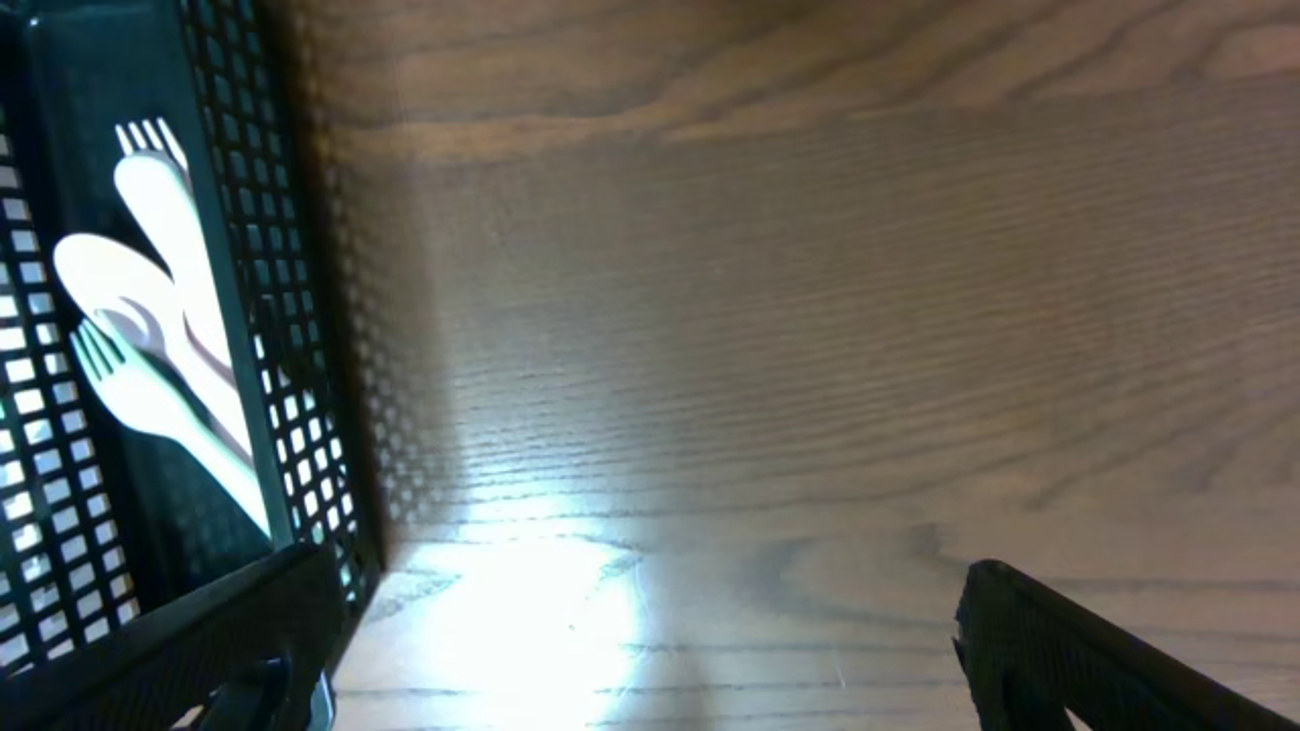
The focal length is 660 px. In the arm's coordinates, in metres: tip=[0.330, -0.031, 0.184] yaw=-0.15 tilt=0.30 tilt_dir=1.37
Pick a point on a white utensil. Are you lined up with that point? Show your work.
White utensil: pixel (143, 399)
Going straight down, the gripper lands at: (639, 382)
Offset right in the picture ≈ -0.198 m
Offset up in the picture ≈ -0.003 m
Picture right, in the arm's axes = (cos(yaw), sin(yaw)) = (cos(-0.15), sin(-0.15)) = (0.989, -0.149)
Picture up, in the arm's axes = (-sin(yaw), cos(yaw)) = (0.149, 0.989)
Move = offset right × picture right + offset up × picture up = -0.198 × (0.989, -0.149) + (-0.003) × (0.149, 0.989) = (-0.196, 0.027) m
Goal = tip + move = (0.330, -0.031) + (-0.196, 0.027) = (0.134, -0.004) m
Length of the move = √((-0.196)² + 0.027²) = 0.198 m
Lined up (within 0.02 m)? 0.198 ≥ 0.02, so no
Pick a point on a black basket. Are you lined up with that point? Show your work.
Black basket: pixel (128, 528)
Going straight down, the gripper lands at: (639, 382)
Offset right in the picture ≈ -0.223 m
Offset up in the picture ≈ -0.063 m
Picture right, in the arm's axes = (cos(yaw), sin(yaw)) = (cos(-0.15), sin(-0.15)) = (0.989, -0.149)
Picture up, in the arm's axes = (-sin(yaw), cos(yaw)) = (0.149, 0.989)
Move = offset right × picture right + offset up × picture up = -0.223 × (0.989, -0.149) + (-0.063) × (0.149, 0.989) = (-0.230, -0.029) m
Goal = tip + move = (0.330, -0.031) + (-0.230, -0.029) = (0.100, -0.060) m
Length of the move = √((-0.230)² + (-0.029)²) = 0.232 m
Lined up (within 0.02 m)? 0.232 ≥ 0.02, so no
